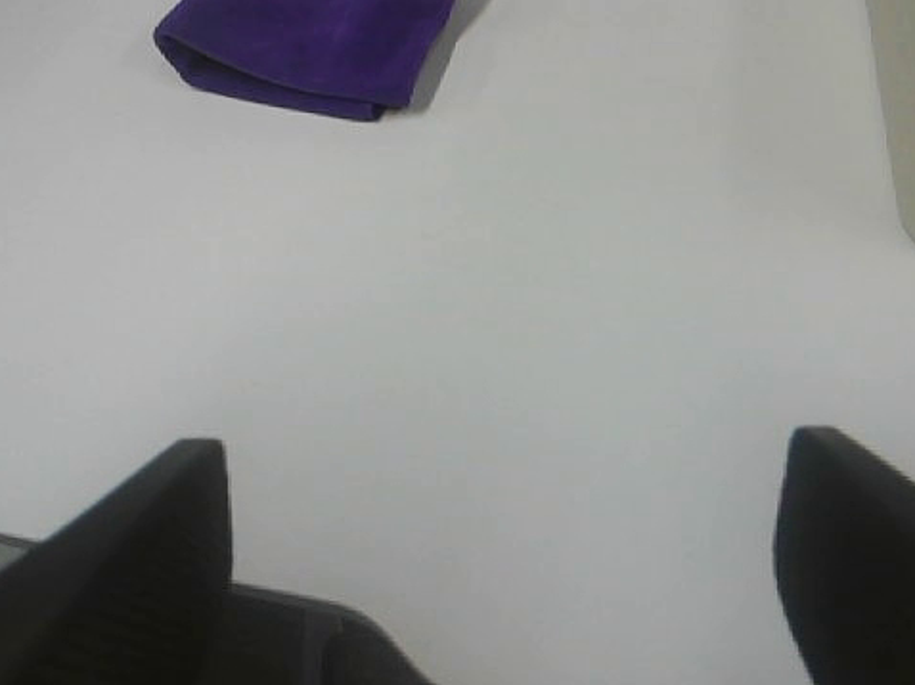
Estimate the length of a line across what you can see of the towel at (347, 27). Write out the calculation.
True span: about 17.5 cm
Endpoints: (178, 4), (453, 42)
Apparent span = sqrt((453 - 178)^2 + (42 - 4)^2) = 278 px
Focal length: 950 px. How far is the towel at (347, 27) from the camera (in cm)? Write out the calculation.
Depth = focal length * true span / apparent span = 950 * 17.5 / 278 = 59.8 cm
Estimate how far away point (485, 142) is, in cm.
57.7
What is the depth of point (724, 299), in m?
0.497
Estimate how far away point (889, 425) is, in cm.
44.8
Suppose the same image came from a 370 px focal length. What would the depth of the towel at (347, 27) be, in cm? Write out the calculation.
Depth = focal length * true span / apparent span = 370 * 17.5 / 278 = 23.3 cm
